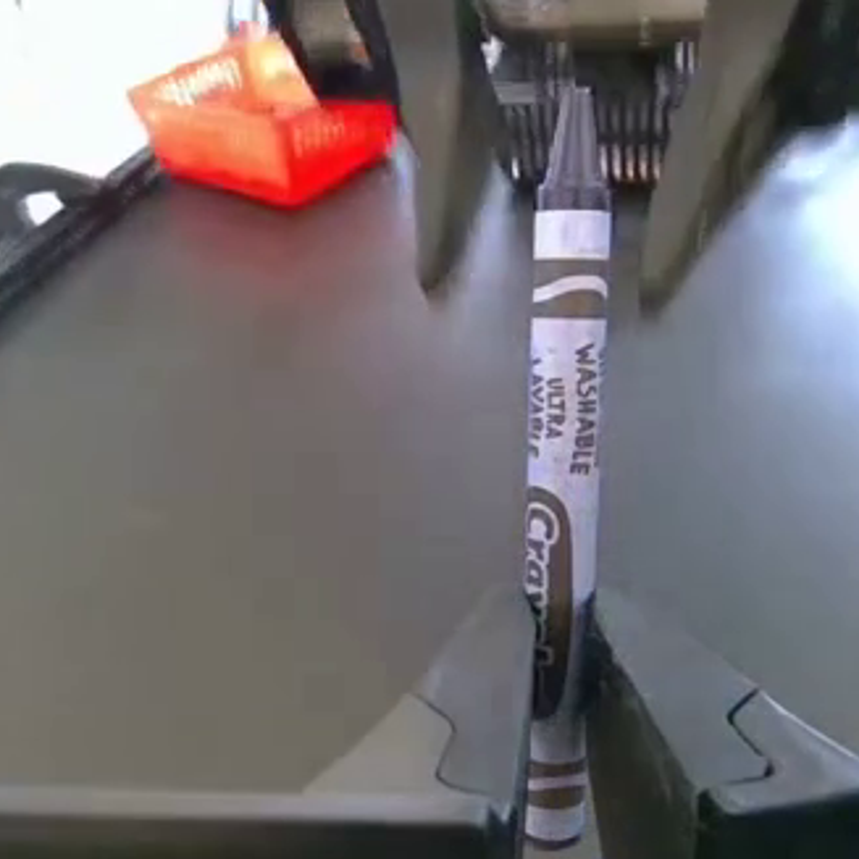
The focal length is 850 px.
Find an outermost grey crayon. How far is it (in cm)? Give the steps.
Location: (571, 221)
Opposite edges: (549, 847), (577, 91)
Span in pixels = sqrt((577 - 549)^2 + (847 - 91)^2) = 757 px
Physical span ≈ 8.6 cm
Distance from the camera = focal length * physical span / span in pixels = 850 * 8.6 / 757 = 9.7 cm
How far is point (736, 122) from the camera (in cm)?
17.0
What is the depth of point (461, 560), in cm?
26.8
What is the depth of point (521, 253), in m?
0.415
